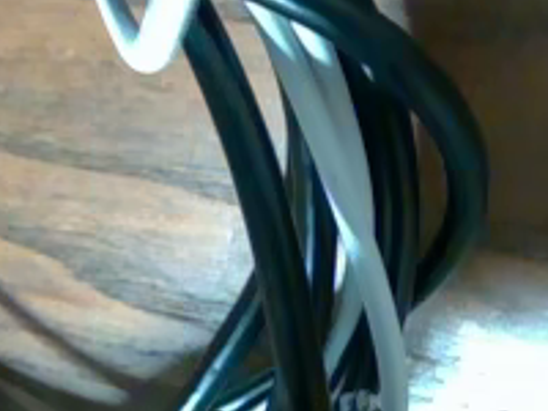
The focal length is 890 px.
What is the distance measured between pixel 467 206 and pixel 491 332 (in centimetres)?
2.3

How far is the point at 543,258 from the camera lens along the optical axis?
4.18 inches

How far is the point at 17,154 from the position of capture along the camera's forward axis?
0.136 m

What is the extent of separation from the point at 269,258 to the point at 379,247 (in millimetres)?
14

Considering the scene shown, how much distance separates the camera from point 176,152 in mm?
124

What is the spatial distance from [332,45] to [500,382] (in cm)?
4.9

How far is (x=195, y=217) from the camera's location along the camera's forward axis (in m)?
0.125

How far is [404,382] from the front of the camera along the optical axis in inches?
4.03

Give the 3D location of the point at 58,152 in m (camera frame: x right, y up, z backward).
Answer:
(-0.032, 0.008, -0.133)

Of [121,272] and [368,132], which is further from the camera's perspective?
[121,272]

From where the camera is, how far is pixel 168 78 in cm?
12.1

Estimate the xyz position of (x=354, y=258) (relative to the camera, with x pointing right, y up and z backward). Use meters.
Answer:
(0.009, -0.006, -0.095)

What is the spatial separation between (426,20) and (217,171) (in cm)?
3.5

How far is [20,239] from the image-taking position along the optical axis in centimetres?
14.1

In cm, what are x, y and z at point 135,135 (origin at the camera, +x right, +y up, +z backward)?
(-2.0, 1.0, -12.6)

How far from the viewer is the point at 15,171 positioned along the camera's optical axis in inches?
5.40

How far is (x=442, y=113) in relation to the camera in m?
0.089

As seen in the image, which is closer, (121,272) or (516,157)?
(516,157)
